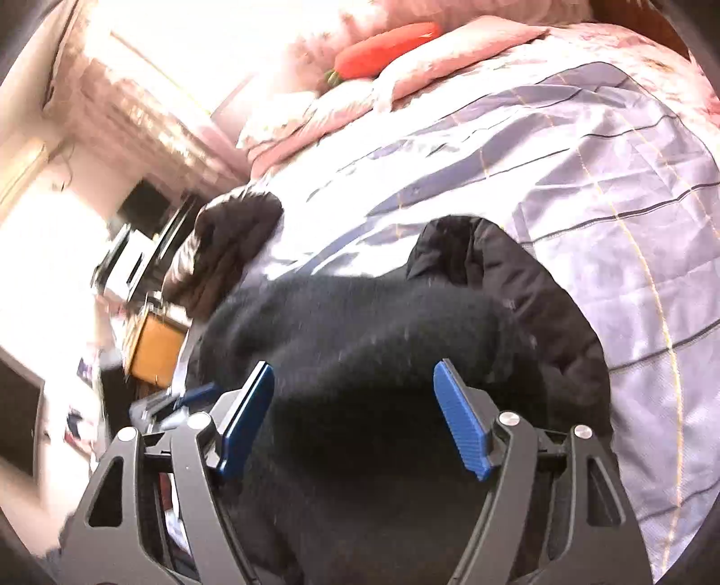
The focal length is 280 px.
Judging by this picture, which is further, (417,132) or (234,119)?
(234,119)

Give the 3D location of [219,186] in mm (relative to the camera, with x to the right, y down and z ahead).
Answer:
(-830, -656, 1450)

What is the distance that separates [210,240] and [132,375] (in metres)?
1.019

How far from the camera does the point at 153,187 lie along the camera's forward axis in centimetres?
160.0

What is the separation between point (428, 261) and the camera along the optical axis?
279 millimetres

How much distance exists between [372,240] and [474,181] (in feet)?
0.628

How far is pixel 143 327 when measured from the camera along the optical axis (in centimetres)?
113.0

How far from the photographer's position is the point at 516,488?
0.046 meters

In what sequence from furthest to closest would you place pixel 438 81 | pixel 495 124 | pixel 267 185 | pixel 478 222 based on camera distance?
pixel 267 185
pixel 438 81
pixel 495 124
pixel 478 222

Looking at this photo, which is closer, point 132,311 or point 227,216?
point 227,216

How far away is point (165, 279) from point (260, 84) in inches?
43.01

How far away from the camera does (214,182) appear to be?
1.418 meters

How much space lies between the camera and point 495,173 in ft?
1.171

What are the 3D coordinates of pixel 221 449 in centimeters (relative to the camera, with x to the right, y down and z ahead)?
(-4.1, 4.7, 6.7)

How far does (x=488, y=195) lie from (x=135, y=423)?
48.5 centimetres

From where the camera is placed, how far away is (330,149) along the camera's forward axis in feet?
2.641

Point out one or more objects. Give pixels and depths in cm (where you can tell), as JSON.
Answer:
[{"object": "sweater", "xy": [360, 360]}, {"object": "yellow cabinet", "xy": [157, 351], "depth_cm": 116.8}, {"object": "orange carrot cushion", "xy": [383, 45]}, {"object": "black garment", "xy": [517, 279], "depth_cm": 21.1}]

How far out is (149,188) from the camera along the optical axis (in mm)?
1566
